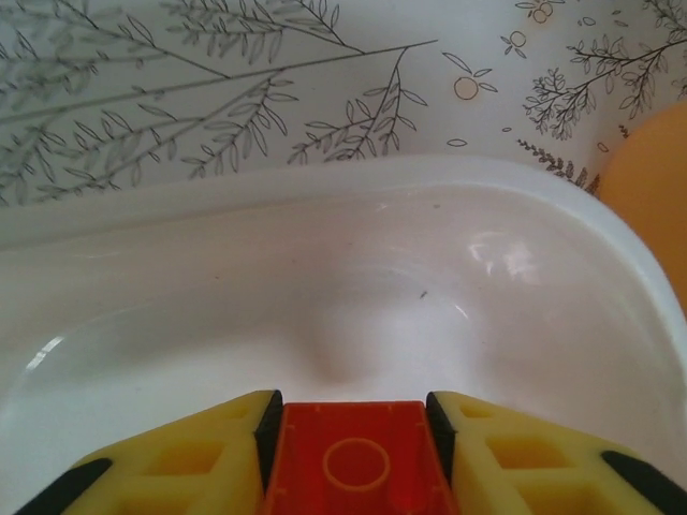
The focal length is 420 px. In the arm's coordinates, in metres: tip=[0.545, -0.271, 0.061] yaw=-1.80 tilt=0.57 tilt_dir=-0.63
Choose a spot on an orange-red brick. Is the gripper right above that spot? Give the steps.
Orange-red brick: pixel (354, 470)
Spot straight below the gripper: (355, 411)
Gap right in the image ≈ -0.004 m
Gap up in the image ≈ -0.007 m
Image right, in the arm's axes = (cos(yaw), sin(yaw)) = (cos(-1.80), sin(-1.80)) = (-0.227, -0.974)
Image up, in the arm's axes = (-sin(yaw), cos(yaw)) = (0.974, -0.227)
Move = gap right * image right + gap up * image up = -0.004 * (-0.227, -0.974) + (-0.007) * (0.974, -0.227) = (-0.006, 0.005) m
Target = tip + move = (0.545, -0.271) + (-0.006, 0.005) = (0.539, -0.266) m
Length of the move = sqrt((-0.006)^2 + 0.005^2) = 0.008 m
Lined up (within 0.02 m)? 0.008 < 0.02, so yes
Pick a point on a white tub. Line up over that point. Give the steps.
White tub: pixel (451, 204)
Spot straight below the gripper: (355, 411)
Gap right in the image ≈ 0.037 m
Gap up in the image ≈ 0.052 m
Image right, in the arm's axes = (cos(yaw), sin(yaw)) = (cos(-1.80), sin(-1.80)) = (-0.227, -0.974)
Image up, in the arm's axes = (-sin(yaw), cos(yaw)) = (0.974, -0.227)
Move = gap right * image right + gap up * image up = 0.037 * (-0.227, -0.974) + 0.052 * (0.974, -0.227) = (0.042, -0.048) m
Target = tip + move = (0.545, -0.271) + (0.042, -0.048) = (0.587, -0.319) m
Length of the move = sqrt(0.042^2 + (-0.048)^2) = 0.064 m
Already lined up (within 0.02 m)? 0.064 >= 0.02, so no
